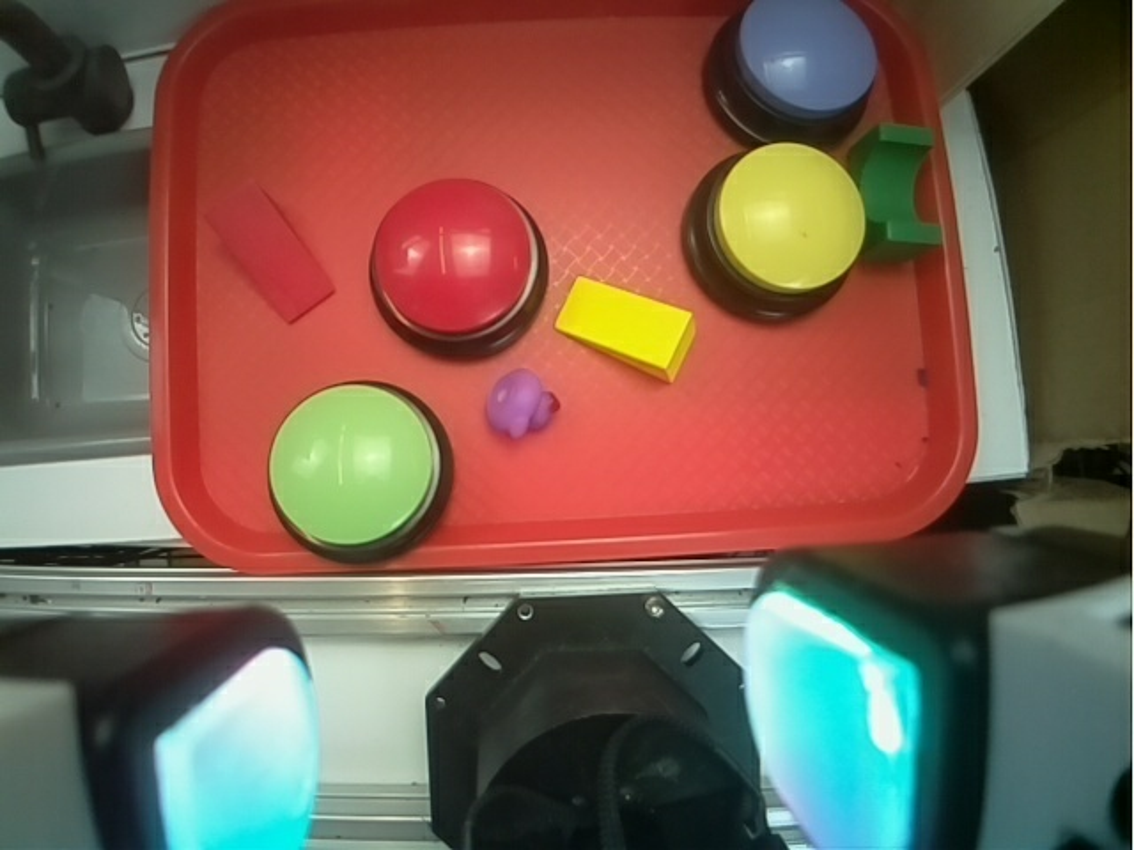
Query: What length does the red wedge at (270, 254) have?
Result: Approximately 2.8 in
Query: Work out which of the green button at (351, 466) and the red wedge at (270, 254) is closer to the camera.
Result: The green button
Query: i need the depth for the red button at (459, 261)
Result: Approximately 10.1 in
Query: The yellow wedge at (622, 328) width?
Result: Approximately 1.3 in
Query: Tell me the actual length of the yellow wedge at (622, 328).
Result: Approximately 2.6 in
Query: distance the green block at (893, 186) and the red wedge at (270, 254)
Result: Approximately 12.7 in
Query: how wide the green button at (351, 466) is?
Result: Approximately 3.1 in
